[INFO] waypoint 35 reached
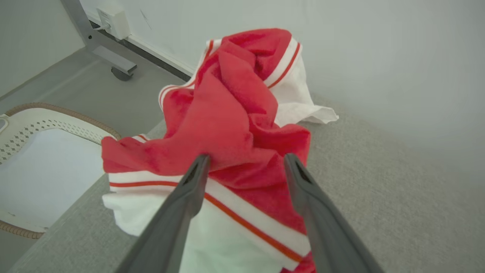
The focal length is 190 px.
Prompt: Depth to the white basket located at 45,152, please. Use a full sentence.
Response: The photo places the white basket located at 45,152 at a depth of 407 millimeters.

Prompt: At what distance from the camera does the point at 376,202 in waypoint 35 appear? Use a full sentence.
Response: Measured from the camera, the point at 376,202 in waypoint 35 is 152 millimeters away.

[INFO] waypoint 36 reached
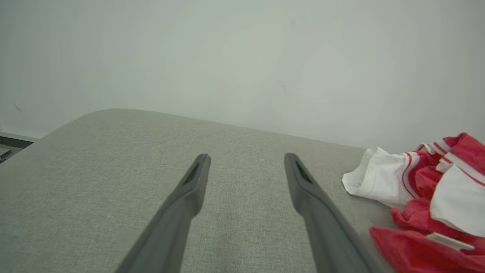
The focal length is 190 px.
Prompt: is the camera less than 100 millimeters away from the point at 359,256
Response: yep

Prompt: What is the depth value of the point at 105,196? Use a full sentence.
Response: The point at 105,196 lies at roughly 193 millimeters from the camera.

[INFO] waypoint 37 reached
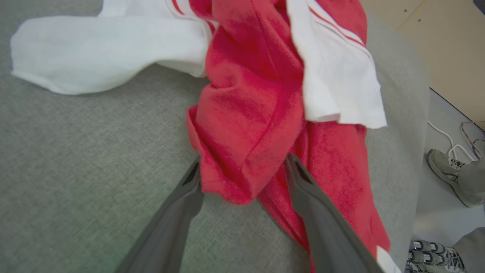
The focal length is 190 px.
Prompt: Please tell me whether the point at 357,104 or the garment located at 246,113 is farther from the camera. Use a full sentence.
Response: Of the point at 357,104 and the garment located at 246,113, the more remote from the camera is the point at 357,104.

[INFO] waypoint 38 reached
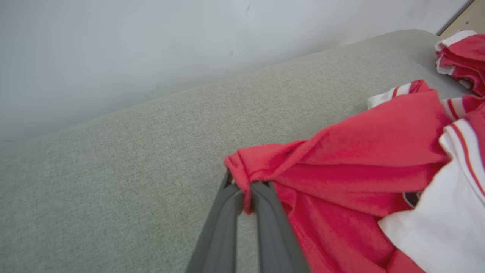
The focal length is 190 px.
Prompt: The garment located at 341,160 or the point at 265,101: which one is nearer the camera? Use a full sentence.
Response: Comparing the garment located at 341,160 and the point at 265,101, the smaller distance from the camera belongs to the garment located at 341,160.

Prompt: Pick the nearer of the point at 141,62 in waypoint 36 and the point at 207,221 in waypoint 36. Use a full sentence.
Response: The point at 141,62 in waypoint 36 and the point at 207,221 in waypoint 36 differ in depth, and the closer of them is the point at 207,221 in waypoint 36.

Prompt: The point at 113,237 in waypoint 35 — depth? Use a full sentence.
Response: The point at 113,237 in waypoint 35 appears at a camera distance of 125 millimeters.

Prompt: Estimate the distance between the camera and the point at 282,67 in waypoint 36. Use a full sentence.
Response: Relative to the camera, the point at 282,67 in waypoint 36 sits at a depth of 543 millimeters.

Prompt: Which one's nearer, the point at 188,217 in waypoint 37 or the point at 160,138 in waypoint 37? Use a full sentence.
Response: Between the point at 160,138 in waypoint 37 and the point at 188,217 in waypoint 37, the nearer to the camera turns out to be the point at 188,217 in waypoint 37.

